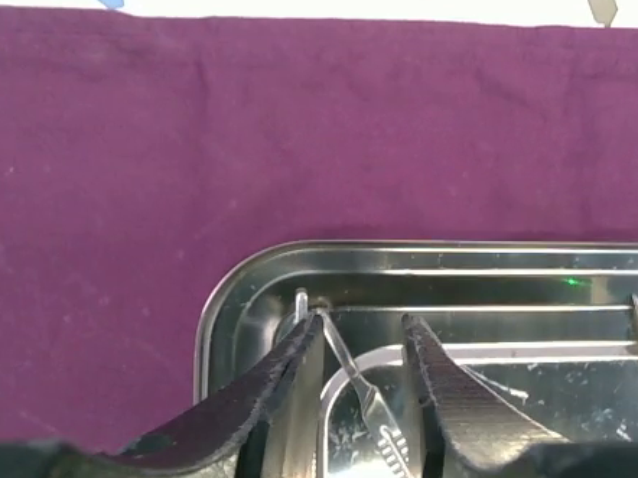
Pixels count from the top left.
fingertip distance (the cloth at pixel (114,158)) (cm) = 9.9
